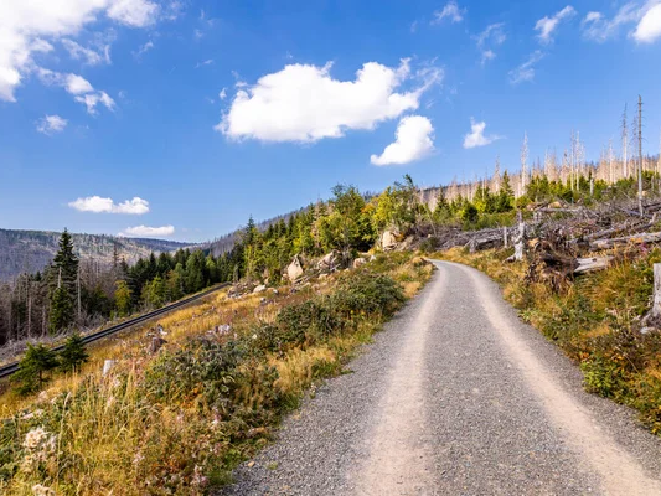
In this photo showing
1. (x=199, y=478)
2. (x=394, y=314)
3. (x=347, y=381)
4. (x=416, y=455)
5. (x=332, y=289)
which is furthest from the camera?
(x=332, y=289)

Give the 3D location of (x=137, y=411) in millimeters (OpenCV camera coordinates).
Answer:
(-2375, 2002, 4204)

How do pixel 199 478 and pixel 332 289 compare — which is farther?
pixel 332 289

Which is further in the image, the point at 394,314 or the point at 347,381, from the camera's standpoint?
the point at 394,314

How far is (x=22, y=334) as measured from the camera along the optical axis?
55831mm

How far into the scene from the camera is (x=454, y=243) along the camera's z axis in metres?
43.8

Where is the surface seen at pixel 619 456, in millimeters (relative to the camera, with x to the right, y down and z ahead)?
(3353, 2432, 4220)

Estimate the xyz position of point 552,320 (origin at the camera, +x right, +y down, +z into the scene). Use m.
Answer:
(5.83, 1.91, 9.48)

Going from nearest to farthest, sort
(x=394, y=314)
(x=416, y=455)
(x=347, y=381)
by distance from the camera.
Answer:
(x=416, y=455)
(x=347, y=381)
(x=394, y=314)

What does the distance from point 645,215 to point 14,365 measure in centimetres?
3520

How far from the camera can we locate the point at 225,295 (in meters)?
55.9

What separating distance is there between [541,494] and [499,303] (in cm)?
1085

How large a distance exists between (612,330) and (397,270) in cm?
1736

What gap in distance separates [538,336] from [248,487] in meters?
8.31

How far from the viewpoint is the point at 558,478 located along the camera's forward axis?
3.86m

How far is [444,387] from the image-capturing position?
632 centimetres

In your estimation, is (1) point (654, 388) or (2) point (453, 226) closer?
(1) point (654, 388)

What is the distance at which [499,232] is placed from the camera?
3512cm

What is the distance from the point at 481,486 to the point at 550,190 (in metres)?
76.5

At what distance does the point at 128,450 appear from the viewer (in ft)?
11.7

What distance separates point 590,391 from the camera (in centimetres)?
599

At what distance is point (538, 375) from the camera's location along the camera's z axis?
22.3 ft

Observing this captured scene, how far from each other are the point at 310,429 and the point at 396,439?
123cm
